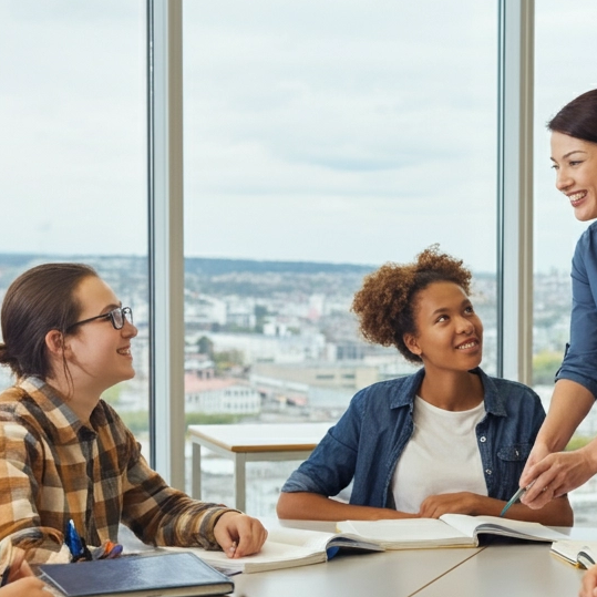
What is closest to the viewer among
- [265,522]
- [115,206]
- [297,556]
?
[297,556]

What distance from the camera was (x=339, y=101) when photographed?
470 cm

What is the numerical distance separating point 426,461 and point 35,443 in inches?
41.7

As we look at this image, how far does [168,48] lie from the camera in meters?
4.35

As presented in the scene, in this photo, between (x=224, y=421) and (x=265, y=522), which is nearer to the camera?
(x=265, y=522)

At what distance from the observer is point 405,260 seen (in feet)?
15.8

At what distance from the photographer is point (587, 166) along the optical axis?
307 cm

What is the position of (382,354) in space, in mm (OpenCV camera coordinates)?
(315, 211, 4783)

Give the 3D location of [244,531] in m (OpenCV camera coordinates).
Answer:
(-0.10, 0.44, 2.42)

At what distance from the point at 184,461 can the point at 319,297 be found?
780mm

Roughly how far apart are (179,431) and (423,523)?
1851 mm

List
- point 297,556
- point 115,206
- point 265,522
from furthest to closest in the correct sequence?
point 115,206
point 265,522
point 297,556

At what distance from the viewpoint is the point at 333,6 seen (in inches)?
184

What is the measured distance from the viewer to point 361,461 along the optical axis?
3134 millimetres

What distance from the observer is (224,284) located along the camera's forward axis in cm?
456

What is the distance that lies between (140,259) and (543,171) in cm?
164

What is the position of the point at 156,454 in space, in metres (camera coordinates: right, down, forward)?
(-0.49, 0.54, 4.47)

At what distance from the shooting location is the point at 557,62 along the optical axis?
16.4 feet

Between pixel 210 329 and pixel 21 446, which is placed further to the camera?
pixel 210 329

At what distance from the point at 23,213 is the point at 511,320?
1.92 meters

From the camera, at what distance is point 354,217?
4.75 metres

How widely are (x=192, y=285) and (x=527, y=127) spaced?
1.47 m

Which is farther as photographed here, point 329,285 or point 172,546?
point 329,285
